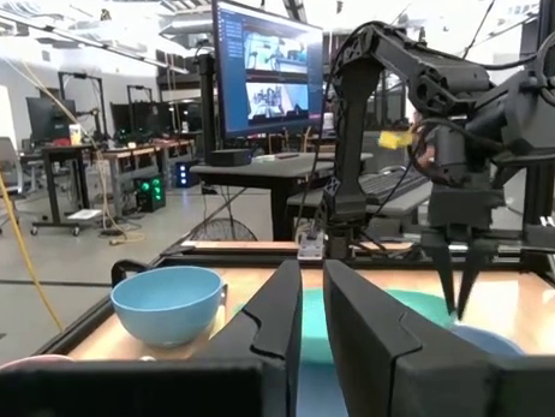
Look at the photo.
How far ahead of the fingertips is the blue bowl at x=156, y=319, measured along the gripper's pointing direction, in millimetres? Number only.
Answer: 305
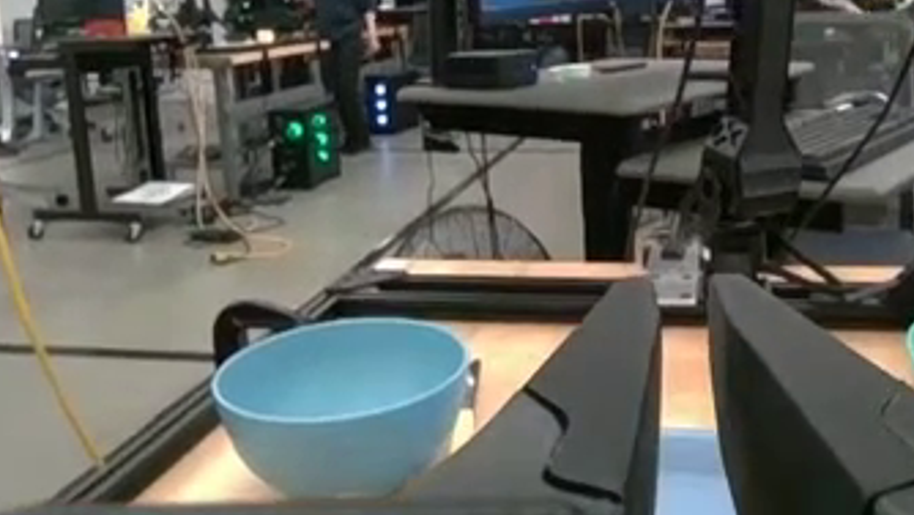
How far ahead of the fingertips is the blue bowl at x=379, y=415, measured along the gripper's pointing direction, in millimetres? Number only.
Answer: 304
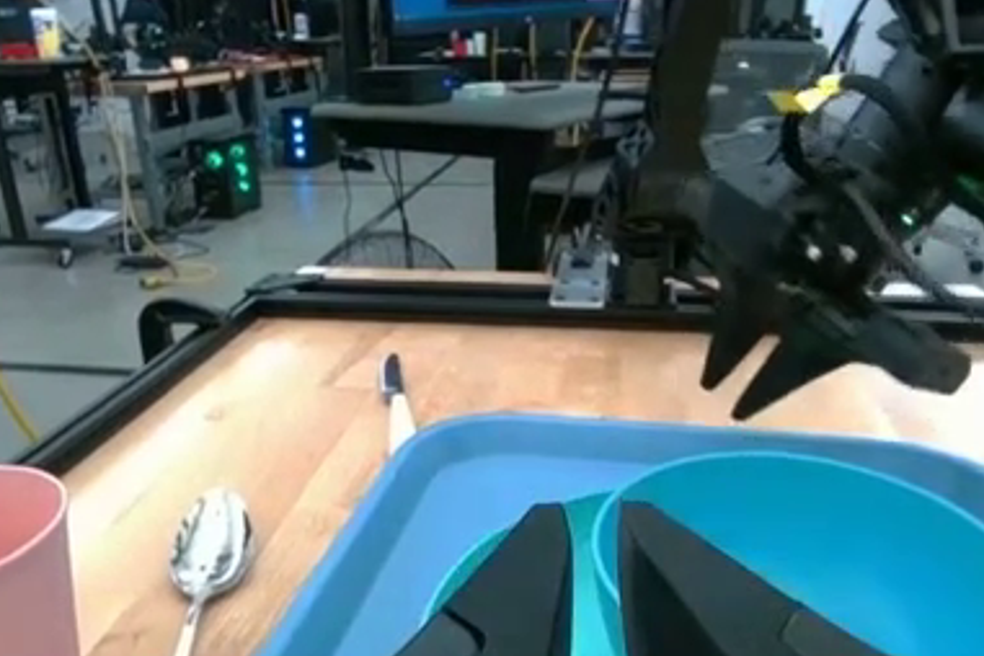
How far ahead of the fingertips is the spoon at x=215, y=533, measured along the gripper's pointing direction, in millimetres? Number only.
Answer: 279
